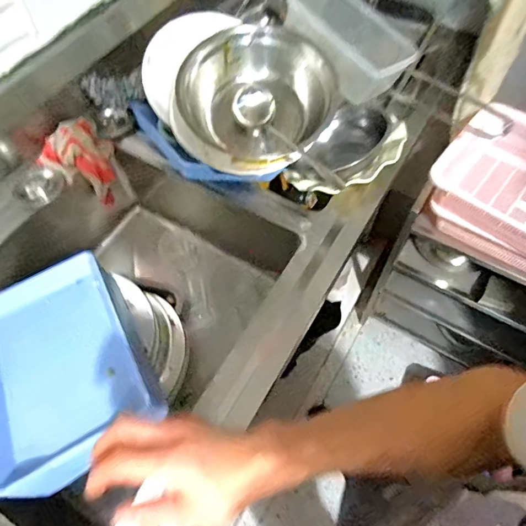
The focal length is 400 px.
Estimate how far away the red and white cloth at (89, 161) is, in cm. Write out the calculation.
Edges: (44, 140), (135, 199)
Real size ≈ 20.3 cm
Apparent size = √((135 - 44)² + (199 - 140)²) = 108 px
Distance = focal length · real size / apparent size = 400 · 20.3 / 108 = 75.2 cm
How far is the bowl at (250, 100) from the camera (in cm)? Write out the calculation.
Edges: (174, 99), (340, 99)
Real size ≈ 27.4 cm
Apparent size = 340 - 174 = 166 px
Distance = focal length · real size / apparent size = 400 · 27.4 / 166 = 66.0 cm
